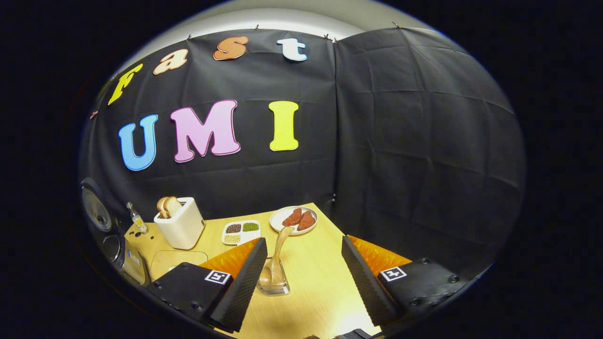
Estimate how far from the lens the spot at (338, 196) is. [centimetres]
approximately 104.2 cm
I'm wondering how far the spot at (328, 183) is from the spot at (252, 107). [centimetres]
approximately 73.1 cm
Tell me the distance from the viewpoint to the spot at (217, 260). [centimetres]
approximately 8.3 cm
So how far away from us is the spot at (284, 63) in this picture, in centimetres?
approximately 68.9 cm
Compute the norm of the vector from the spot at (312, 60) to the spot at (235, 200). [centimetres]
approximately 113.1 cm
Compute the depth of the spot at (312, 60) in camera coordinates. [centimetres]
approximately 76.1 cm
